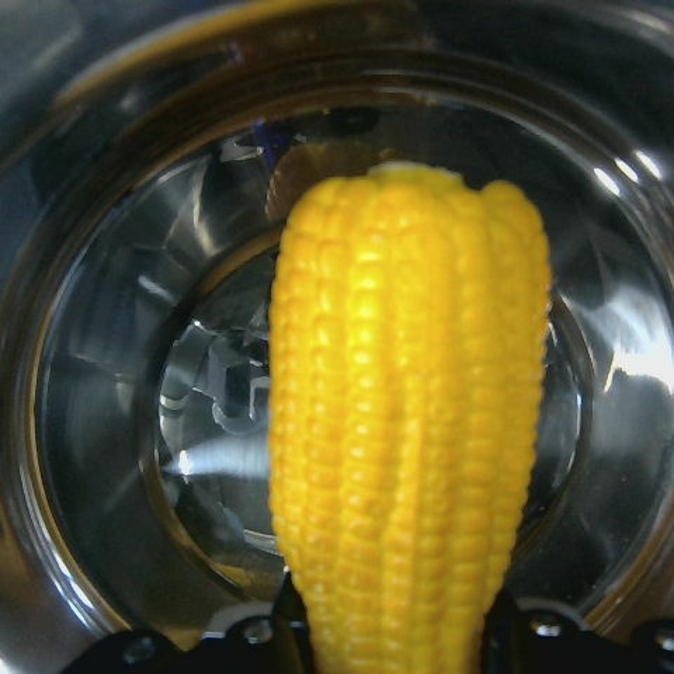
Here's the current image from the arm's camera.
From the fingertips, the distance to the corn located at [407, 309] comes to 8 centimeters.
